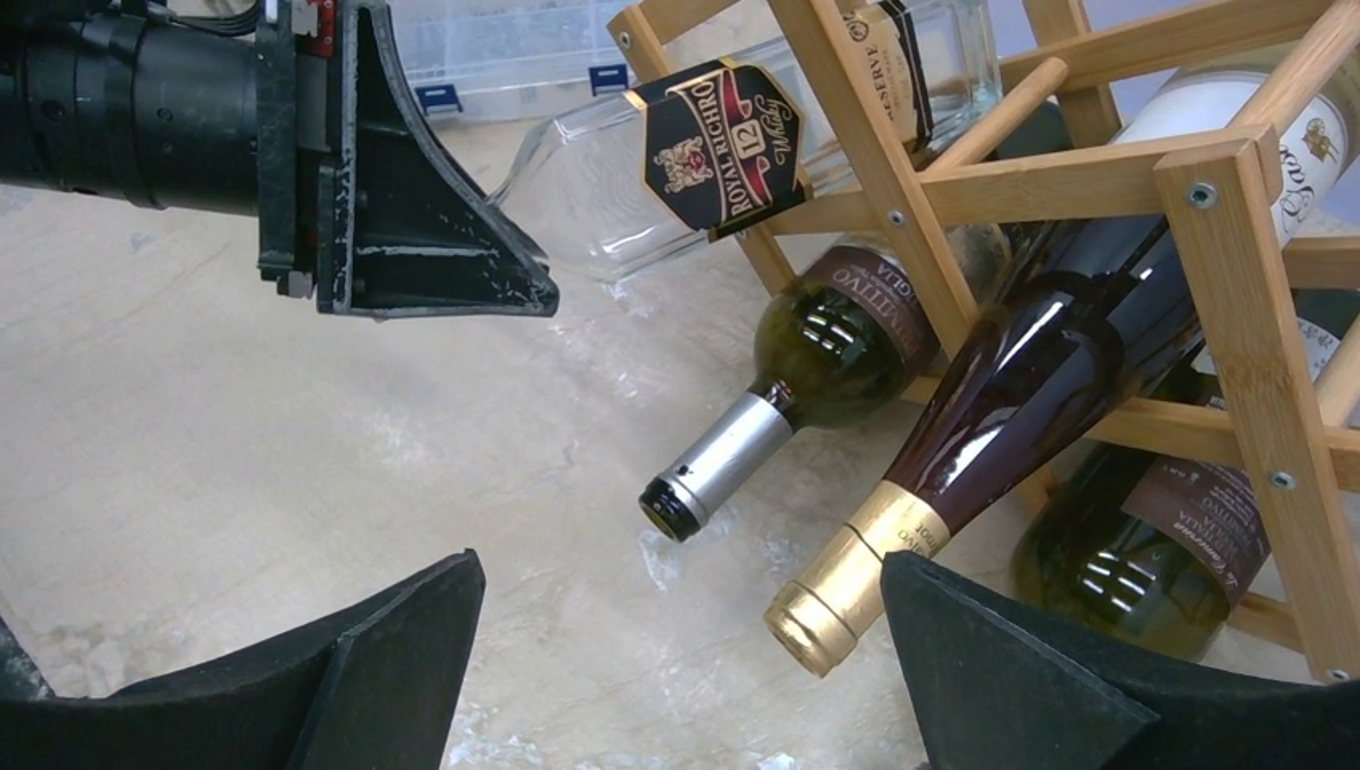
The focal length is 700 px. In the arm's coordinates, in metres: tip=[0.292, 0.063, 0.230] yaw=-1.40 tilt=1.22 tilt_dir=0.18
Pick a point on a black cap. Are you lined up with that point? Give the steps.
Black cap: at (667, 512)
Spot straight below the gripper: (693, 674)
Error right in the image: about -0.008 m
Error up in the image: about 0.053 m
Image right, in the arm's axes = (cos(yaw), sin(yaw)) = (cos(-1.40), sin(-1.40)) = (0.170, -0.985)
Image up, in the arm's axes = (-sin(yaw), cos(yaw)) = (0.985, 0.170)
Move = error right * image right + error up * image up = -0.008 * (0.170, -0.985) + 0.053 * (0.985, 0.170) = (0.051, 0.017) m
New position = tip + move = (0.292, 0.063) + (0.051, 0.017) = (0.343, 0.080) m
Length of the move = sqrt(0.051^2 + 0.017^2) = 0.054 m
Lined up (within 0.02 m)? 0.054 >= 0.02, so no
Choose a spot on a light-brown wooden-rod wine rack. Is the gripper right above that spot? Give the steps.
Light-brown wooden-rod wine rack: at (1206, 177)
Spot straight below the gripper: (693, 674)
Error right in the image: about 0.137 m
Error up in the image: about 0.094 m
Image right, in the arm's axes = (cos(yaw), sin(yaw)) = (cos(-1.40), sin(-1.40)) = (0.170, -0.985)
Image up, in the arm's axes = (-sin(yaw), cos(yaw)) = (0.985, 0.170)
Move = error right * image right + error up * image up = 0.137 * (0.170, -0.985) + 0.094 * (0.985, 0.170) = (0.116, -0.119) m
New position = tip + move = (0.292, 0.063) + (0.116, -0.119) = (0.408, -0.056) m
Length of the move = sqrt(0.116^2 + (-0.119)^2) = 0.166 m
Lined up (within 0.02 m)? 0.166 >= 0.02, so no
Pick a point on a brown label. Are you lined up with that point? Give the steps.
Brown label: at (857, 271)
Spot straight below the gripper: (693, 674)
Error right in the image: about 0.076 m
Error up in the image: about 0.153 m
Image right, in the arm's axes = (cos(yaw), sin(yaw)) = (cos(-1.40), sin(-1.40)) = (0.170, -0.985)
Image up, in the arm's axes = (-sin(yaw), cos(yaw)) = (0.985, 0.170)
Move = error right * image right + error up * image up = 0.076 * (0.170, -0.985) + 0.153 * (0.985, 0.170) = (0.164, -0.049) m
New position = tip + move = (0.292, 0.063) + (0.164, -0.049) = (0.456, 0.014) m
Length of the move = sqrt(0.164^2 + (-0.049)^2) = 0.171 m
Lined up (within 0.02 m)? 0.171 >= 0.02, so no
